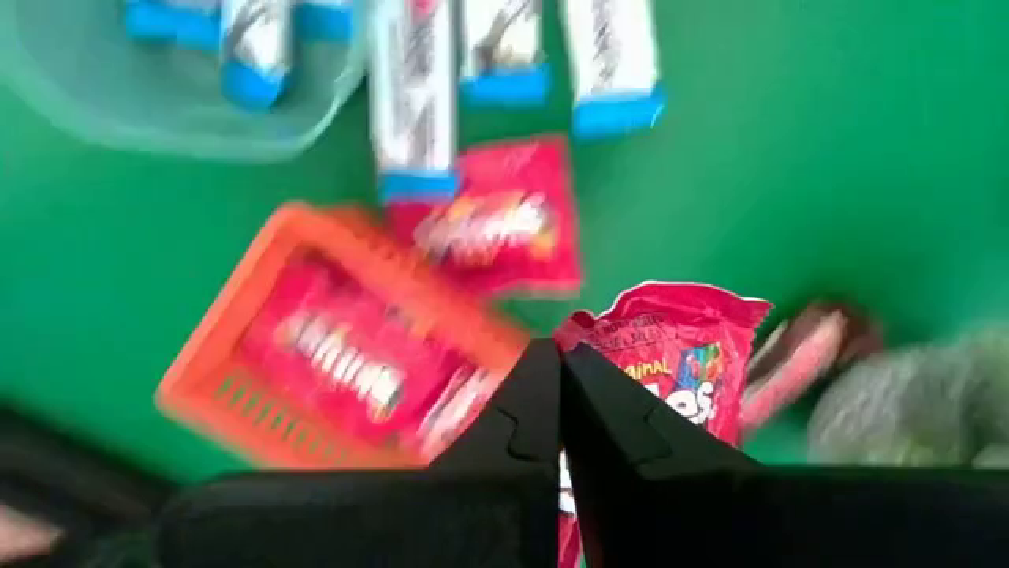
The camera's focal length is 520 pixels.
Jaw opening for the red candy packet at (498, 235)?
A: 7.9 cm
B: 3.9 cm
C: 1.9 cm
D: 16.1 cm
A
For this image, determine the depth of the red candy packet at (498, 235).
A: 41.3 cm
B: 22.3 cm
B
